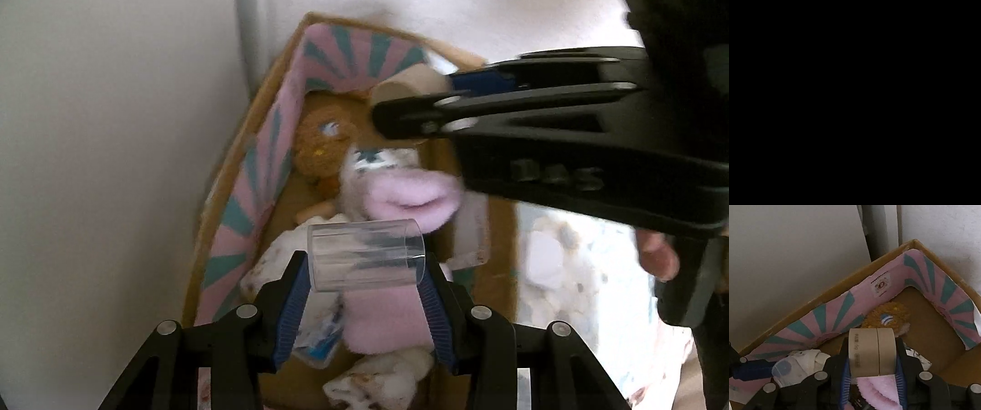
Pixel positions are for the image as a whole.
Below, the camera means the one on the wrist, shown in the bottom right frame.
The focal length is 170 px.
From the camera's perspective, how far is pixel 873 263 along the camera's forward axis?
176 mm

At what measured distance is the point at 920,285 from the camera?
0.714ft

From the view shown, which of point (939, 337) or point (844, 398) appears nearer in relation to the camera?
point (844, 398)

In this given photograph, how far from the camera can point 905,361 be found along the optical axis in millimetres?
91

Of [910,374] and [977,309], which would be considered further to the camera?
[977,309]

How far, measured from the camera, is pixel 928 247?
7.85 inches

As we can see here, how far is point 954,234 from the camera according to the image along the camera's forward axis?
147 millimetres

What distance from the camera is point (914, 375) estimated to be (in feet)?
0.260

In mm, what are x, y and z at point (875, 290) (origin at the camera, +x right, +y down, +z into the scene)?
(25, -21, 202)

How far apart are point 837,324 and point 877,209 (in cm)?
15.2

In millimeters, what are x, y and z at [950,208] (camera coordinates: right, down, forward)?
(93, -97, 128)

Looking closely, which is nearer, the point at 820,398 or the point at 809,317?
the point at 820,398

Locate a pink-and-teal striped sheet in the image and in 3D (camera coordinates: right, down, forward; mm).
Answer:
(832,318), at (-27, 13, 205)

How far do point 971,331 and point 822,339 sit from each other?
19.2cm

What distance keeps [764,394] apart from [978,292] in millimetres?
214

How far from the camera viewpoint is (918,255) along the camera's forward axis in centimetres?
17.8

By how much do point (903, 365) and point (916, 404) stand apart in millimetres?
27

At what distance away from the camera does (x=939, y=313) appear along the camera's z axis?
0.725ft
